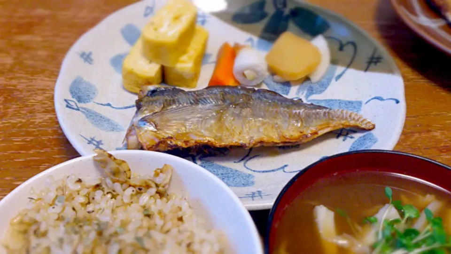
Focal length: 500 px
What distance separates the boiled carrot piece seen at <224, 67> from the camera?
1. 8 inches
2. 15 inches
2.
depth from camera for the fish tail seen at <336, 119>
1. 13 inches
2. 19 inches
3. 28 inches
4. 8 inches
1.
Please report the distance between the lens and the food on background plate seen at <230, 119>.
1. 13 inches
2. 23 inches
3. 4 inches
4. 7 inches
1.
i need the depth for the rolled omelette slice seen at <188, 62>
1. 14 inches
2. 31 inches
1.
Say the depth of the white vegetable slice seen at <323, 59>.
1. 7 inches
2. 15 inches
2.
Could you work out the distance between the rolled omelette slice seen at <188, 62> and the fish tail seen at <336, 119>?
1. 4 inches
2. 2 inches
1.
What's the depth to the surface at <264, 75>?
1. 7 inches
2. 14 inches
3. 30 inches
4. 3 inches
2.
Find the depth of the surface at <80, 76>.
1. 6 inches
2. 14 inches
3. 3 inches
2.
